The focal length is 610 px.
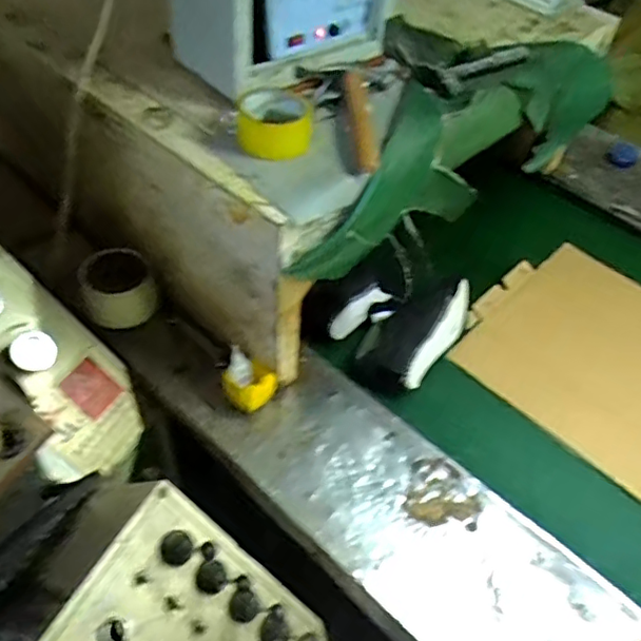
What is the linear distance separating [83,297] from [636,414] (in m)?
0.95

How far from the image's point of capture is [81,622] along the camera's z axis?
2.117ft

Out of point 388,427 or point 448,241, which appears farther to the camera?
point 448,241

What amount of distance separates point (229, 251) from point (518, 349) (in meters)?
0.61

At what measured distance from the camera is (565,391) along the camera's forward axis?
1.11 metres

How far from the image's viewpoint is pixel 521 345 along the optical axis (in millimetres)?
1150

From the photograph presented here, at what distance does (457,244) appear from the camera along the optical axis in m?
1.59

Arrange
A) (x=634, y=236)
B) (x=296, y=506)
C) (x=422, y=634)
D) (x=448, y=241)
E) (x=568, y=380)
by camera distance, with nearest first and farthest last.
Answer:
(x=422, y=634) → (x=296, y=506) → (x=568, y=380) → (x=634, y=236) → (x=448, y=241)

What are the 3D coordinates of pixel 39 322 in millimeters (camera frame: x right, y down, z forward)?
(-416, 2, 909)

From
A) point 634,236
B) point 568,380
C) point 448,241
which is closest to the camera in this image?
point 568,380

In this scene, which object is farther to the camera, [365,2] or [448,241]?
[448,241]

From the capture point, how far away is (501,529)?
83.7 centimetres

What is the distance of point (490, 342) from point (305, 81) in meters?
0.57

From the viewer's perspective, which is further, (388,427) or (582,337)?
(582,337)

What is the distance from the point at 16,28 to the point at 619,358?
1.16 metres

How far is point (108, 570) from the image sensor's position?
0.68 m

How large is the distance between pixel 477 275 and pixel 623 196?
1.413ft

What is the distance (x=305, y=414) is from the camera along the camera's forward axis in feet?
3.06

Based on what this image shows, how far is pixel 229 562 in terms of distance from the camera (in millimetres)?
762

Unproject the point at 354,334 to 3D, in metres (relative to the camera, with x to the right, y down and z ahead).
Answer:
(0.061, 0.025, 1.085)

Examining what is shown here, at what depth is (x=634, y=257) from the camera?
1.27m

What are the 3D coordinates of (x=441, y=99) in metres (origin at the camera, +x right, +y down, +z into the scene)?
(0.176, -0.322, 0.893)

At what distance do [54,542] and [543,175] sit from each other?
1174 mm
